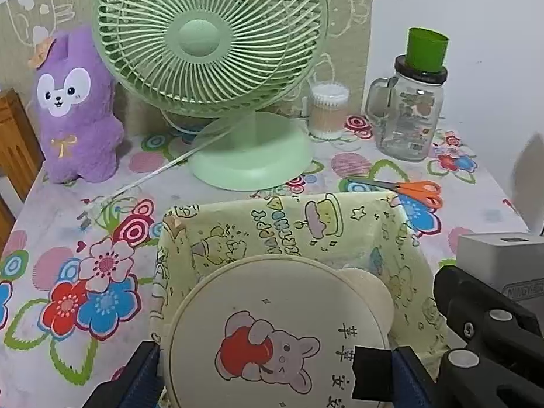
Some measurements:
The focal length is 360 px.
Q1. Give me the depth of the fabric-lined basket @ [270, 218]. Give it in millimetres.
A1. Depth: 296 millimetres.

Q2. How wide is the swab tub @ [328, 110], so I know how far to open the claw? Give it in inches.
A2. I'd estimate 2.3 inches.

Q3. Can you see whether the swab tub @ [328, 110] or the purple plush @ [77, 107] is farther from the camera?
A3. I think the swab tub.

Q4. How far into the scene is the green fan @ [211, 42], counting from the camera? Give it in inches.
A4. The green fan @ [211, 42] sits about 10.2 inches away.

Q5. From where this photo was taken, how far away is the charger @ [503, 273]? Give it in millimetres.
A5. Its depth is about 105 millimetres.

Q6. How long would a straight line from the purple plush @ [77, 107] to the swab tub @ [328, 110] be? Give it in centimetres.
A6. Around 34.5 centimetres.

